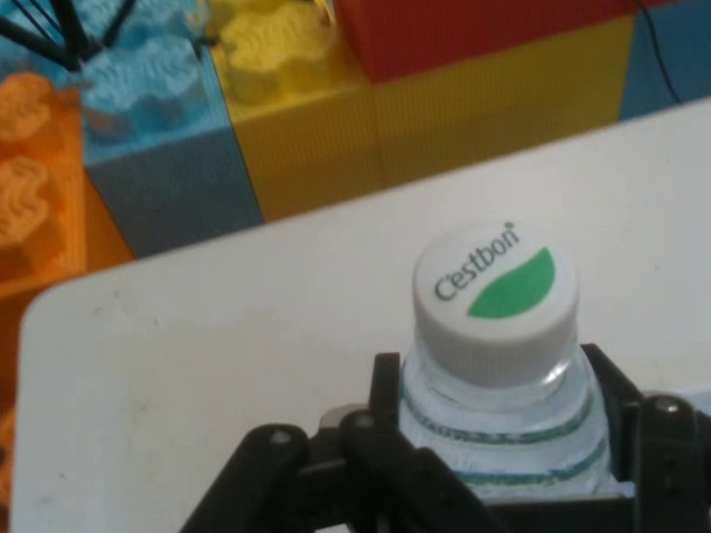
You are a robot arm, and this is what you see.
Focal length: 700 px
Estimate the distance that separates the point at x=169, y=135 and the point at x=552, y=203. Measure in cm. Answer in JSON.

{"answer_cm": 41}

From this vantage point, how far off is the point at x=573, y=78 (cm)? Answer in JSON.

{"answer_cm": 78}

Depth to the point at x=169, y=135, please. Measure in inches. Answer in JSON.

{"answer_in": 28}

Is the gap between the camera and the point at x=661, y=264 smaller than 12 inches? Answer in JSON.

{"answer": false}

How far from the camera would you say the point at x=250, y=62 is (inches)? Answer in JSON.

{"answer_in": 28}

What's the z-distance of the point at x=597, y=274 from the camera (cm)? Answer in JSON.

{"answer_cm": 42}

